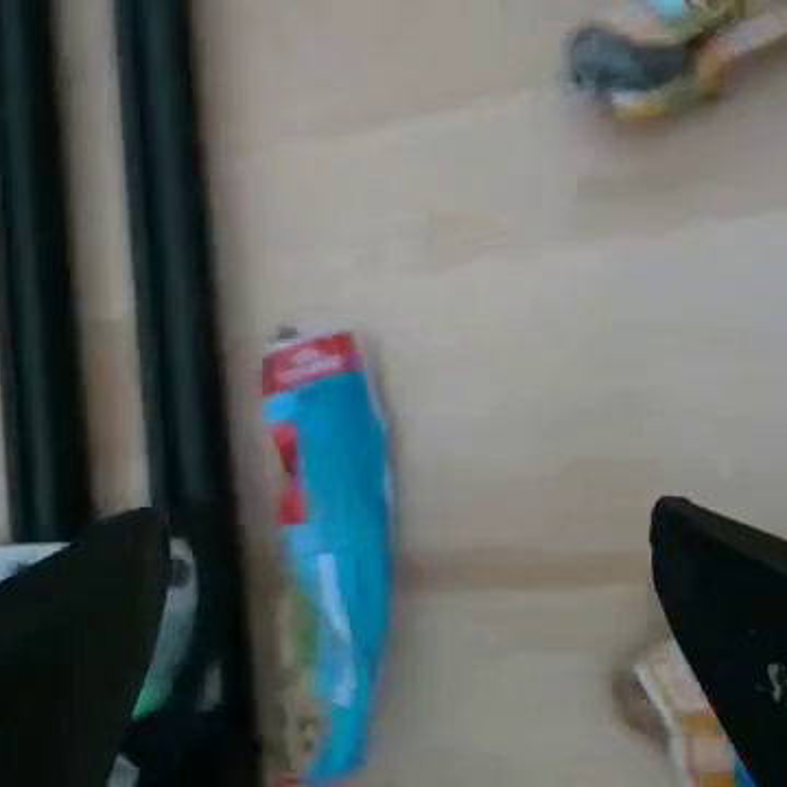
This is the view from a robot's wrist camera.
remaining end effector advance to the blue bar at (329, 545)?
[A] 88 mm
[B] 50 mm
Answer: [A] 88 mm
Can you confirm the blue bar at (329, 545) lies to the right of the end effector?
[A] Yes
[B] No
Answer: [B] No
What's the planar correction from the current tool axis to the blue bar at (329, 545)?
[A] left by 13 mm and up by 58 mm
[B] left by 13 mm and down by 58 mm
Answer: [B] left by 13 mm and down by 58 mm
